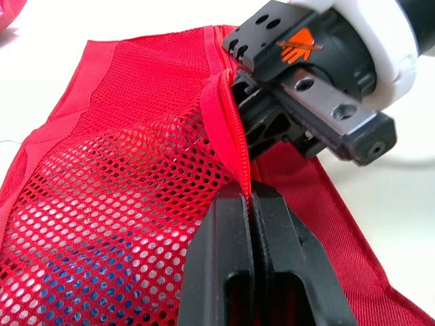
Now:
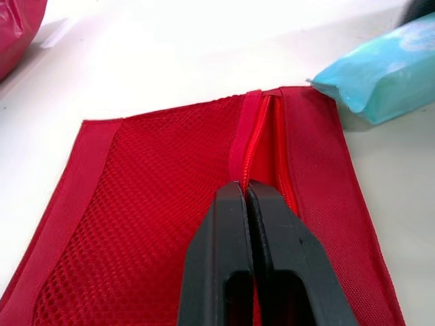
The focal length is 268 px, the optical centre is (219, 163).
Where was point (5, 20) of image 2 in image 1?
out of view
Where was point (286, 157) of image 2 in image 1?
hidden
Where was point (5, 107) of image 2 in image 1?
out of view
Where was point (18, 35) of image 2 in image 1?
out of view
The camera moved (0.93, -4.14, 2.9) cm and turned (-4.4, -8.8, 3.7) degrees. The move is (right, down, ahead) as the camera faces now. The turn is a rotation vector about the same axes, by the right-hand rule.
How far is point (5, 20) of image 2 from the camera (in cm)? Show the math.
Match in image 1: out of view, so can't triangulate
Depth by eye ~ 30.9 cm
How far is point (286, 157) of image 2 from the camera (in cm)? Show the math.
Match in image 1: hidden, so can't triangulate
Depth by eye ~ 12.4 cm
